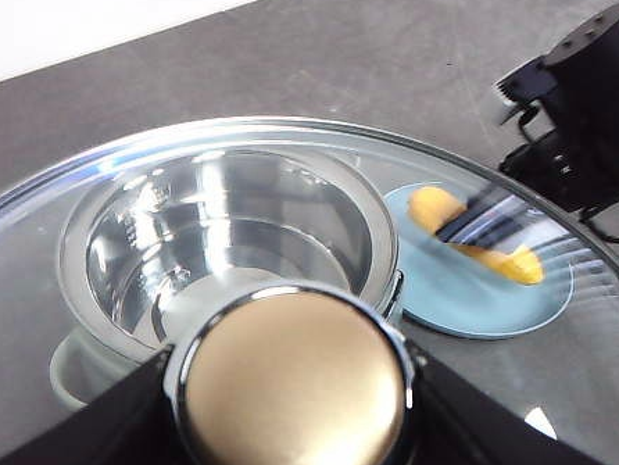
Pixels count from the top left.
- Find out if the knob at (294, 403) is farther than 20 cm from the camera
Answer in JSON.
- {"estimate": false}
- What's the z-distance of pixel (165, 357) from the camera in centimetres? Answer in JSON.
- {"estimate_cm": 12.0}
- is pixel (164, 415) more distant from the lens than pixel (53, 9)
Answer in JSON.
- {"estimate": false}
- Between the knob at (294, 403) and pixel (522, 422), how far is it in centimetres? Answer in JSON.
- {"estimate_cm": 3.4}
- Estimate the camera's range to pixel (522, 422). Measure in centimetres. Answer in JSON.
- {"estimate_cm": 9.5}
